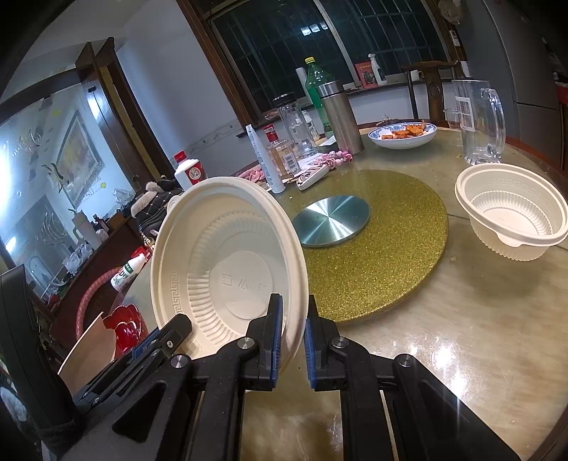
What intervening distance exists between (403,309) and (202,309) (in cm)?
18.8

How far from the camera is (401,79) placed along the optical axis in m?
1.11

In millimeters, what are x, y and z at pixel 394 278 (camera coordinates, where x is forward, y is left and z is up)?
(197, -103, -34)

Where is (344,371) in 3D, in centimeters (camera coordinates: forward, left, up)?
(6.7, -2.0, -4.6)

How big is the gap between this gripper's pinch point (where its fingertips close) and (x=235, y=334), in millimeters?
70

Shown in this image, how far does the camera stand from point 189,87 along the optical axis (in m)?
1.33

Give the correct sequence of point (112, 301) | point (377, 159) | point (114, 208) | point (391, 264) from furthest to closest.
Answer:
point (114, 208) → point (112, 301) → point (377, 159) → point (391, 264)

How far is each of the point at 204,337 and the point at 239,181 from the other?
0.423 ft

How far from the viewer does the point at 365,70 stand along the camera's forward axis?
1.11 meters

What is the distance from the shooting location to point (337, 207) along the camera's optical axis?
0.32 m

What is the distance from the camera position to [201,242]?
17.8cm

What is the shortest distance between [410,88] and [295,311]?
153.9cm

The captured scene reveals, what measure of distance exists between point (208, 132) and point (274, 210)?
6.142ft

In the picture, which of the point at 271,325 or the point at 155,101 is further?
the point at 155,101

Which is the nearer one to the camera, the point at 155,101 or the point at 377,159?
the point at 377,159

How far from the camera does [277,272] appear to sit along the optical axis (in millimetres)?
156

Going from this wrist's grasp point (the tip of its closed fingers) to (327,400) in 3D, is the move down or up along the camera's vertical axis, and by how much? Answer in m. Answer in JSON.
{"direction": "down", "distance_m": 0.095}

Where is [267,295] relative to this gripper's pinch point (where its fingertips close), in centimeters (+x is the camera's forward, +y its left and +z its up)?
(3.0, 1.8, -0.2)

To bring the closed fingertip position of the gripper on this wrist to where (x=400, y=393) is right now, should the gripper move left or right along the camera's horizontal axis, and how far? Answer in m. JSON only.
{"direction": "right", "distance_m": 0.037}

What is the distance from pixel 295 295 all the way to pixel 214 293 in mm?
108

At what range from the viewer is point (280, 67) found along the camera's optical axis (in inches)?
51.30

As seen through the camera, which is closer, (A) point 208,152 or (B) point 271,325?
(B) point 271,325

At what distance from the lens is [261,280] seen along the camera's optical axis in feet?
0.54

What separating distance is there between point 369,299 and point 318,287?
58 mm

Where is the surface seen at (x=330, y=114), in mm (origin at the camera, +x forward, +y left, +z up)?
(449, -96, 311)

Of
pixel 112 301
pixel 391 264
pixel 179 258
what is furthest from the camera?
pixel 112 301

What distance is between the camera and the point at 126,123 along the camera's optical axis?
1.18 meters
